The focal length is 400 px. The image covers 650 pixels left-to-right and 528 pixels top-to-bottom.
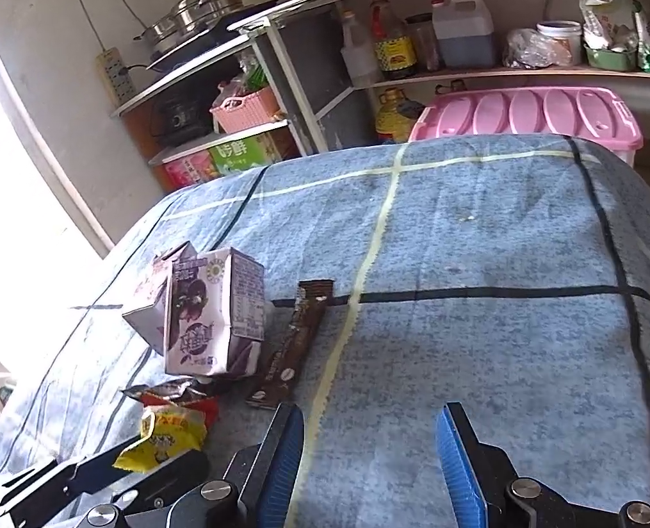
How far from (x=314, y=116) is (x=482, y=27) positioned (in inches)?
20.87

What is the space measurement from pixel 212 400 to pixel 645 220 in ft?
1.317

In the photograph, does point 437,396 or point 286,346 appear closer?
point 437,396

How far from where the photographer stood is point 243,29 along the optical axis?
88.3 centimetres

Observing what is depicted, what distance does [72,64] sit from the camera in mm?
1057

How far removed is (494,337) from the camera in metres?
0.182

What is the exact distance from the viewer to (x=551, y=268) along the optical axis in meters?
0.199

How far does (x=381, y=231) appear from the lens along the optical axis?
0.290 m

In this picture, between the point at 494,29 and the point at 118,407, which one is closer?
the point at 118,407

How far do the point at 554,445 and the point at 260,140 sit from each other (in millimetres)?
1212

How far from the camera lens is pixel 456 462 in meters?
0.085

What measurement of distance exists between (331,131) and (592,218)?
1.012 m

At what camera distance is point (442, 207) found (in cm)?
28.1

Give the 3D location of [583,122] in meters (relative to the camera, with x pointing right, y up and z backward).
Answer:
(0.556, 0.339, -0.700)

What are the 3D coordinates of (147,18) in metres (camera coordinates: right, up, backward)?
(-0.744, 1.025, -1.271)

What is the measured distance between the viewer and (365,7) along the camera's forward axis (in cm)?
100.3

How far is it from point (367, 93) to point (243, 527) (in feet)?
4.549

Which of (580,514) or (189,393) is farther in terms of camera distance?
(189,393)

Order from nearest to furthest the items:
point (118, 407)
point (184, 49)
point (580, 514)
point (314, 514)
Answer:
point (580, 514)
point (314, 514)
point (118, 407)
point (184, 49)

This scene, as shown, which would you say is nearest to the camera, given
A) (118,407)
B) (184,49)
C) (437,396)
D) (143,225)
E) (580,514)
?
(580,514)

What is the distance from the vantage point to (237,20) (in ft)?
3.166

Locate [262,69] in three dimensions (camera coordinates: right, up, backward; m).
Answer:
(-0.182, 0.546, -1.002)

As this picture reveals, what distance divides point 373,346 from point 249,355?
0.227ft
